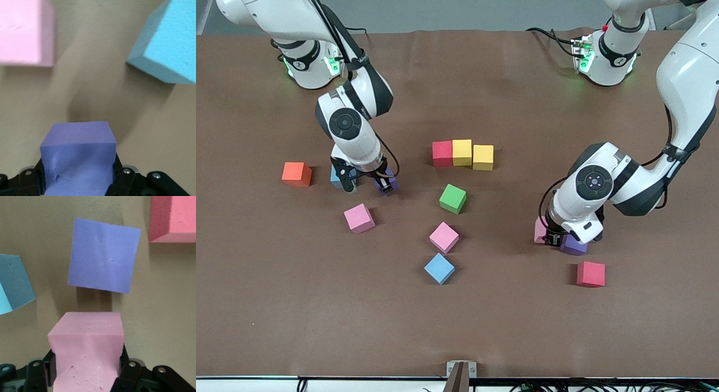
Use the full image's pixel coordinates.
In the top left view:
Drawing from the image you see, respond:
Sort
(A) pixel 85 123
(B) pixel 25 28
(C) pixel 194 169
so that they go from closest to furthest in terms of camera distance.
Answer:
(B) pixel 25 28 → (A) pixel 85 123 → (C) pixel 194 169

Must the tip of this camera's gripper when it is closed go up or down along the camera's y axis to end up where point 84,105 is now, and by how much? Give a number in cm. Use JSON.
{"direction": "up", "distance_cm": 5.1}

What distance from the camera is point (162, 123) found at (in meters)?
0.21

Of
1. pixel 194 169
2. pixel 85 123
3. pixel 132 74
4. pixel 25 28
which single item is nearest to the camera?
pixel 25 28

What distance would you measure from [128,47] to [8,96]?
0.16 meters

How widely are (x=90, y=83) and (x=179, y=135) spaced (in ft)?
0.45

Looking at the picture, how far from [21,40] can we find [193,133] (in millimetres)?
232

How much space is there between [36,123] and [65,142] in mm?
89

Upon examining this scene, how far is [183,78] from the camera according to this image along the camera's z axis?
0.15 meters

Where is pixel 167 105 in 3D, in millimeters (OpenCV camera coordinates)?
(90, 10, 208)

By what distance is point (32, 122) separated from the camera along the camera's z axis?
0.20 metres

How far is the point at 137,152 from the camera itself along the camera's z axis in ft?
0.71

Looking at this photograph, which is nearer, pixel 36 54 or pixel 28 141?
pixel 36 54

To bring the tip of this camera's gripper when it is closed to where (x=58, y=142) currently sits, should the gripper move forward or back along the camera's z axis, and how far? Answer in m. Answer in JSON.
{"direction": "back", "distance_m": 0.035}

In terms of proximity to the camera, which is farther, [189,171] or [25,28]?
[189,171]

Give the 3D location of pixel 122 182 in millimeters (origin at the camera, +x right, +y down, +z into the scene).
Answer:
(15, 52, 96)

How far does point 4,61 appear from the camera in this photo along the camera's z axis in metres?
0.13

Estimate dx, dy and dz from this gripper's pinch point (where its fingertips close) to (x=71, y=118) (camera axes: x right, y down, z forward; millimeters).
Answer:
(-16, -34, 39)

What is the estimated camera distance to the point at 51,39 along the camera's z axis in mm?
175

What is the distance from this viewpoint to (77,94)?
0.649 feet

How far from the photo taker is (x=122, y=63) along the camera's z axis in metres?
0.20

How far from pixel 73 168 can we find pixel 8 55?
0.11 m

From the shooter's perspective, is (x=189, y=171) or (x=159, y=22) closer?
(x=159, y=22)

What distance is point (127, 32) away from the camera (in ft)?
0.63

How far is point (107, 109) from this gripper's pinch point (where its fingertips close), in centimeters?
6.8

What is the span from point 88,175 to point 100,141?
30 mm

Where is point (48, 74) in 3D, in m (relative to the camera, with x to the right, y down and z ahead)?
(-0.061, -0.029, 0.192)
